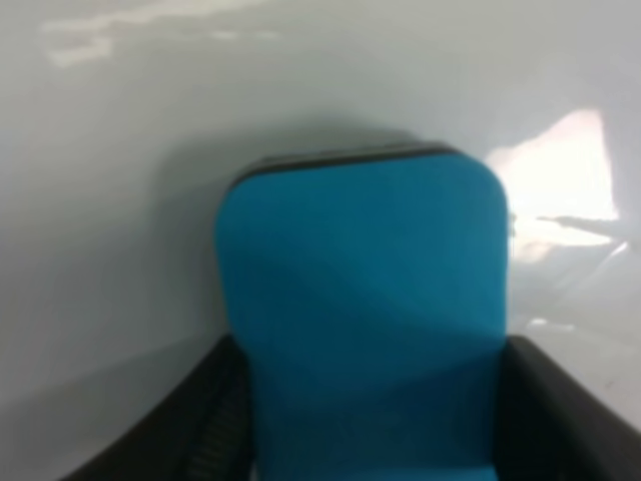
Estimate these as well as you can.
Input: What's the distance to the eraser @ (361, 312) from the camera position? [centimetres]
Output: 10.4 centimeters
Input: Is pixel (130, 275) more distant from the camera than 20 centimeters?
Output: no
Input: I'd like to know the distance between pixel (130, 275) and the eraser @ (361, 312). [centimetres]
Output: 4.8 centimeters
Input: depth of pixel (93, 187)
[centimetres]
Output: 11.6 centimeters
